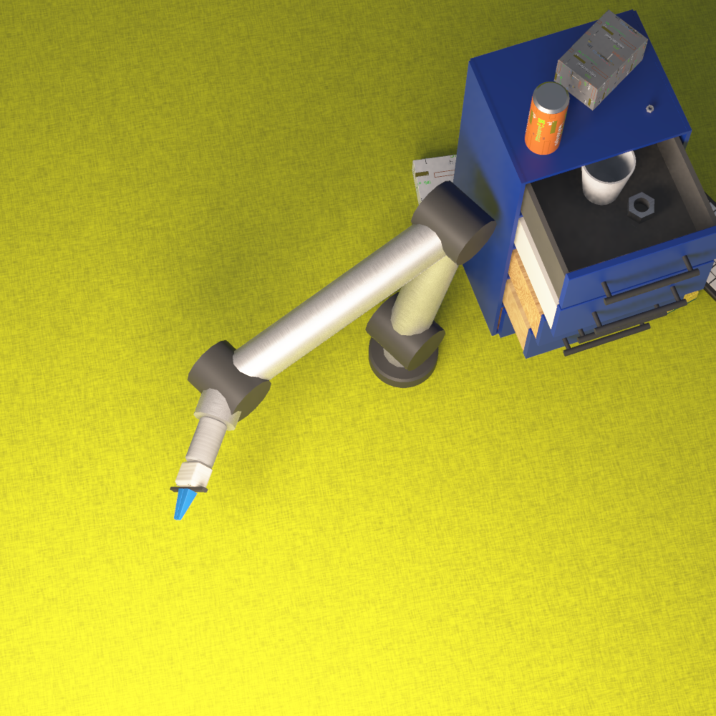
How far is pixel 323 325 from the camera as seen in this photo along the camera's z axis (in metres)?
3.40

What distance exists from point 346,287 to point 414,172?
0.50 m

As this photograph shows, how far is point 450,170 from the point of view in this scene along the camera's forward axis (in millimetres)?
3819

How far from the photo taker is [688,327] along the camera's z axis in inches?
147.75

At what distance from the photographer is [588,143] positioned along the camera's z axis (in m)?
3.23

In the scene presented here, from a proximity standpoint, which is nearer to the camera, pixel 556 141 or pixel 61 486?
pixel 556 141

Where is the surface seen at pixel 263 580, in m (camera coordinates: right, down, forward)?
(-0.155, 0.366, 3.565)

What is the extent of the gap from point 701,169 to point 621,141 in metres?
0.67

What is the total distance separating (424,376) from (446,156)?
1.371ft

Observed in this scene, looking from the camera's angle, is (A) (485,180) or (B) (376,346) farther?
(B) (376,346)

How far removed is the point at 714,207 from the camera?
150.55 inches

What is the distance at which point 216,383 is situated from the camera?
3414 mm

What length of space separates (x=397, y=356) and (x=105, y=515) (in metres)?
0.55

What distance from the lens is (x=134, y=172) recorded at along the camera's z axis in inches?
151.46

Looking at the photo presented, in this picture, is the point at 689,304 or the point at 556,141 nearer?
the point at 556,141

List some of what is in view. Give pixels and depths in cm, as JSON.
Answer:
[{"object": "box", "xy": [601, 59], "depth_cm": 321.8}, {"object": "nut", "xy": [640, 200], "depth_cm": 331.2}]

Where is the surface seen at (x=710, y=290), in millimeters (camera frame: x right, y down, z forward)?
(613, -118, 3765)

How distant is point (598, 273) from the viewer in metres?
3.17
